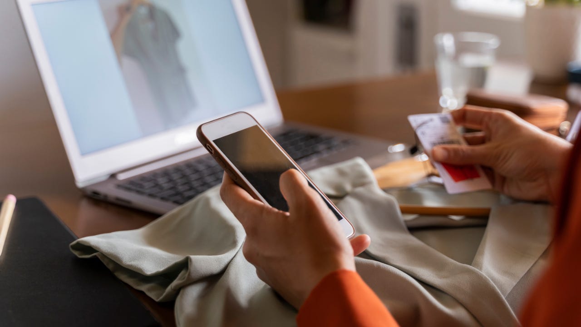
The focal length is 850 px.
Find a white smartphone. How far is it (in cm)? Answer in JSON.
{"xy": [256, 160], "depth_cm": 65.5}
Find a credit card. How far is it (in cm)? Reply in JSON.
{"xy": [448, 136], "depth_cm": 80.7}
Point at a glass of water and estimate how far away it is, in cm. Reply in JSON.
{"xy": [462, 64], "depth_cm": 111.2}
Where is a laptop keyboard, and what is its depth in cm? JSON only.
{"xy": [211, 173], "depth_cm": 84.1}
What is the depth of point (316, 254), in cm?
56.4
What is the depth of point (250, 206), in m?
0.60
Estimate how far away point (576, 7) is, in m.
1.22
